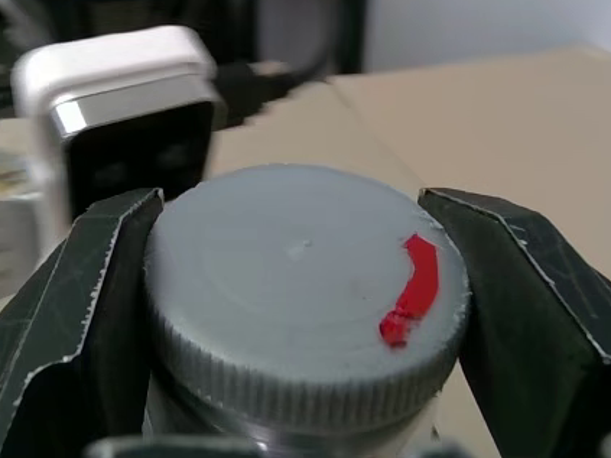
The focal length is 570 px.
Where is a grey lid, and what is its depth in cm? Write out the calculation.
Pixel: (278, 270)
Edge pixels: (149, 298), (467, 298)
Apparent span = 467 - 149 = 318 px
Real span ~ 4.1 cm
Depth = focal length * real span / apparent span = 570 * 4.1 / 318 = 7.3 cm
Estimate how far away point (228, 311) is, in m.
0.071
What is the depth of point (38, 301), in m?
0.065
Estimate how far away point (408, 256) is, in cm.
7.9
